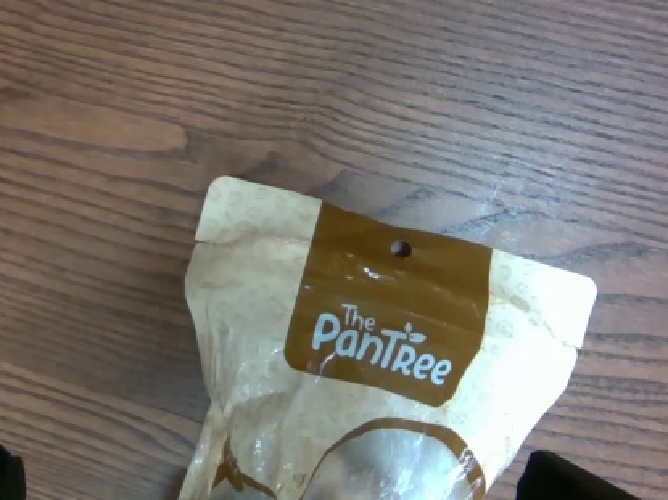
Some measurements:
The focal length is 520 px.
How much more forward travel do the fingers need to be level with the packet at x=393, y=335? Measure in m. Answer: About 0.088m along the axis.
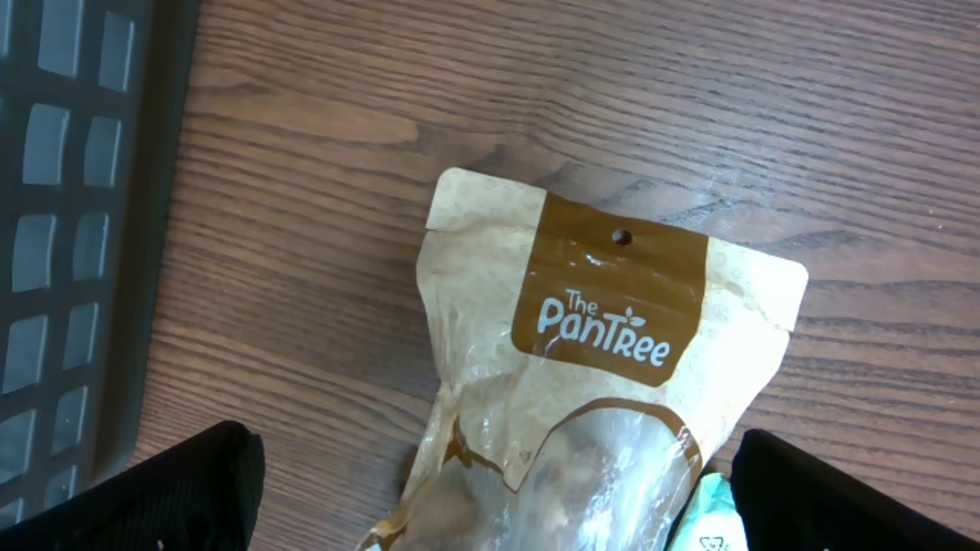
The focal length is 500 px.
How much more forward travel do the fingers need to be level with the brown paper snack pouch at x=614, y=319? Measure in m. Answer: About 0.088m along the axis.
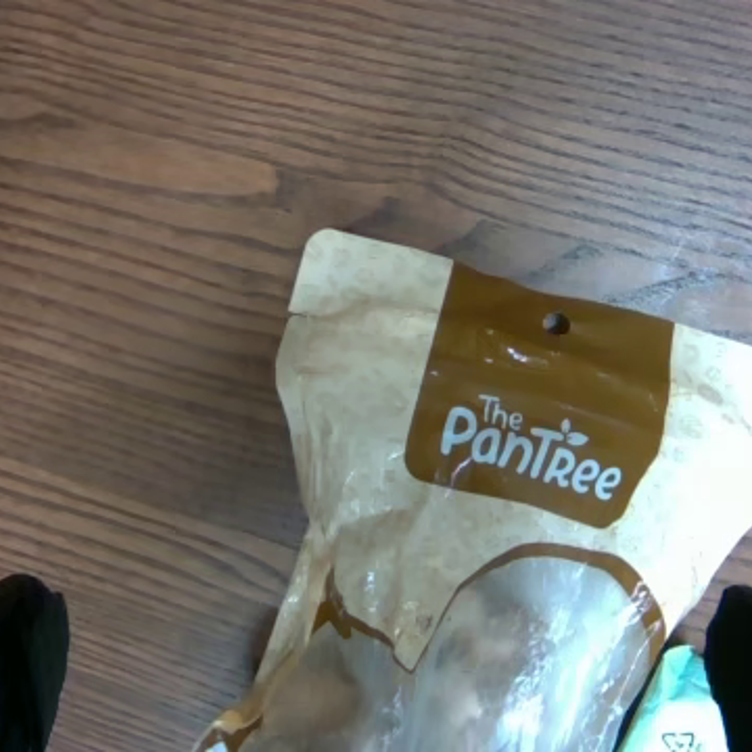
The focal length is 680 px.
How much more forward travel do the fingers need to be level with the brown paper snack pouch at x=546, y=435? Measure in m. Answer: About 0.088m along the axis.
